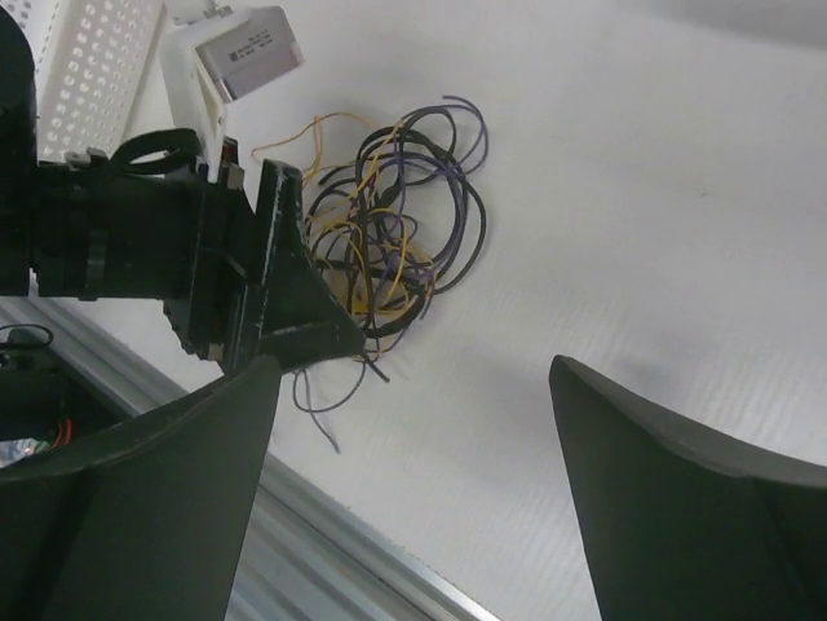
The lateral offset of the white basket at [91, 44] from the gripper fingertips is 27.1 centimeters to the left.
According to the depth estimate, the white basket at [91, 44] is 41.4 centimeters from the camera.
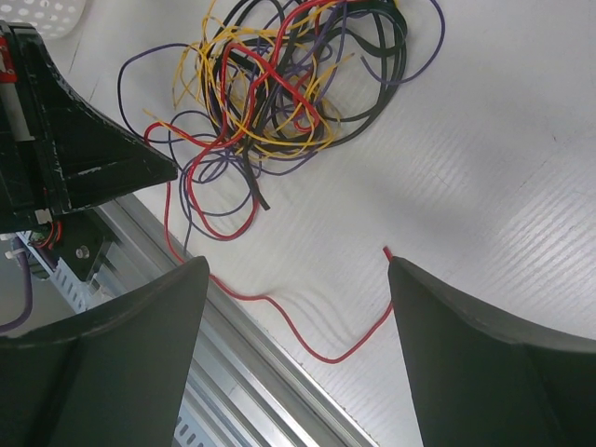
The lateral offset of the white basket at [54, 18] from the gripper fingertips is 21.6 centimeters to the left.
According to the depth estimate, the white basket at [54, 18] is 31.9 centimeters from the camera.
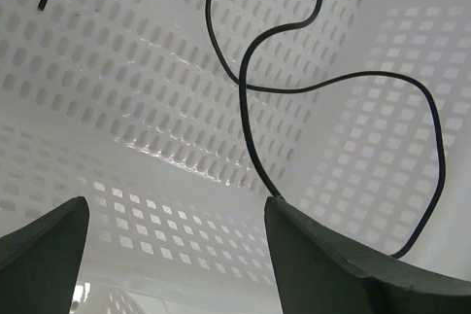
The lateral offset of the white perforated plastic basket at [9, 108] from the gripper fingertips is 9.8 centimeters to the left.
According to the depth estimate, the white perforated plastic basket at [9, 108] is 22.1 centimeters from the camera.
